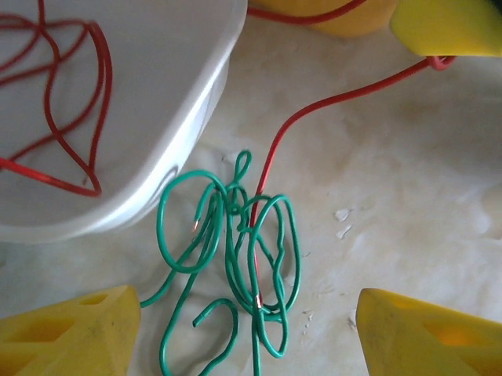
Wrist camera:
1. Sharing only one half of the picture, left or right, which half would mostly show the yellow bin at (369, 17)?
right
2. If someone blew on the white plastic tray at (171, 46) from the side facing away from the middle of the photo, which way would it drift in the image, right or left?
right
